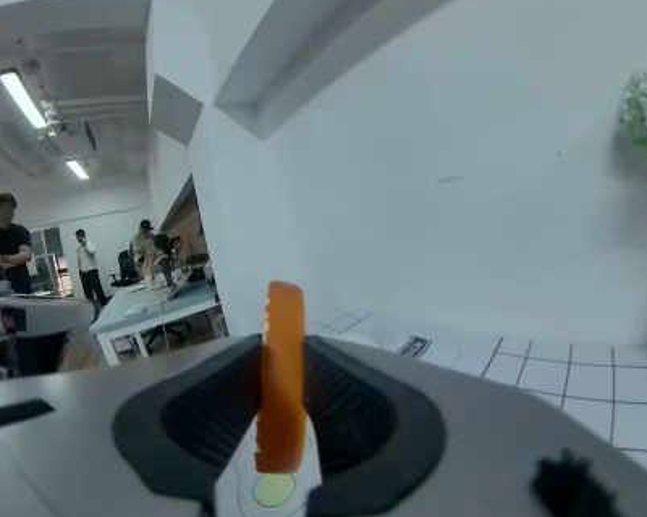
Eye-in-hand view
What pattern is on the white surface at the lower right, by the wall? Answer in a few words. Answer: a grid of dark lines
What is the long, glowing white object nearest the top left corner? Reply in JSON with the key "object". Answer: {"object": "ceiling light"}
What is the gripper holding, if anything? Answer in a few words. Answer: a thin orange object
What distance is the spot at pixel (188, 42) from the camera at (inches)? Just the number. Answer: 22.6
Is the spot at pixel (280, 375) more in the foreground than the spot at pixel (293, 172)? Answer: Yes
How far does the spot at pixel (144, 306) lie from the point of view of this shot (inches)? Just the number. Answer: 41.1
